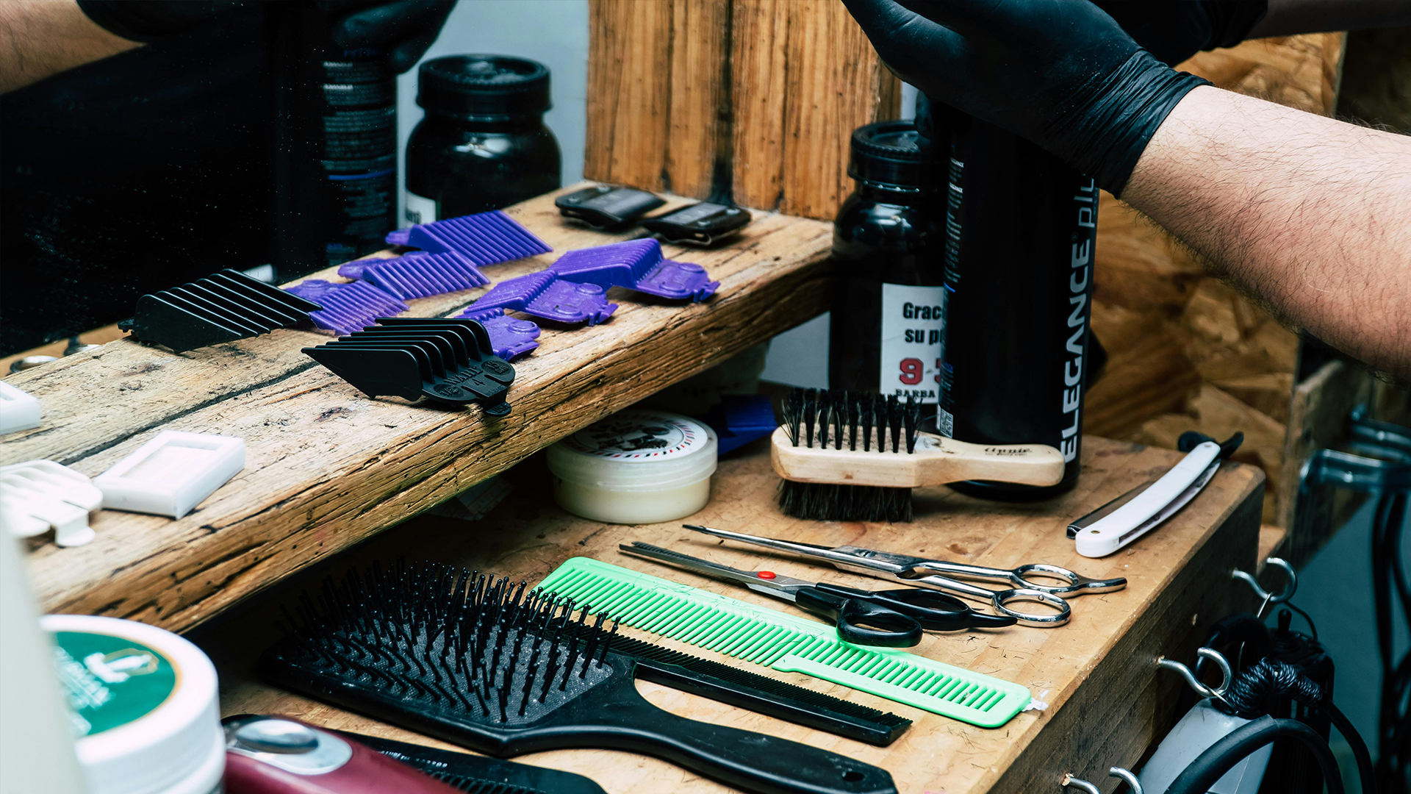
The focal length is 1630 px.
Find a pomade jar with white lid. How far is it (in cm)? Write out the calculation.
Location: (635, 468)
Edges: (553, 478), (714, 458)
Apparent size = sqrt((714 - 553)^2 + (478 - 458)^2) = 162 px
Real size: about 7.5 cm
Depth = focal length * real size / apparent size = 1630 * 7.5 / 162 = 75.5 cm
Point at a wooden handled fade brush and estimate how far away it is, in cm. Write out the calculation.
Location: (882, 456)
Edges: (772, 451), (1063, 465)
Apparent size = sqrt((1063 - 772)^2 + (465 - 451)^2) = 291 px
Real size: about 13.2 cm
Depth = focal length * real size / apparent size = 1630 * 13.2 / 291 = 73.9 cm
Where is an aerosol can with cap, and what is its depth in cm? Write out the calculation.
Location: (1015, 295)
Edges: (1001, 129), (1029, 499)
Apparent size = sqrt((1029 - 1001)^2 + (499 - 129)^2) = 371 px
Real size: about 16.8 cm
Depth = focal length * real size / apparent size = 1630 * 16.8 / 371 = 73.8 cm
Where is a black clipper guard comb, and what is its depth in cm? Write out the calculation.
Location: (422, 362)
Edges: (306, 348), (512, 373)
Apparent size = sqrt((512 - 306)^2 + (373 - 348)^2) = 208 px
Real size: about 8.3 cm
Depth = focal length * real size / apparent size = 1630 * 8.3 / 208 = 65.0 cm
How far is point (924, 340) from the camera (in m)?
0.801
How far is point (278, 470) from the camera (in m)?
0.598
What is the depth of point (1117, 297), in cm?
100.2
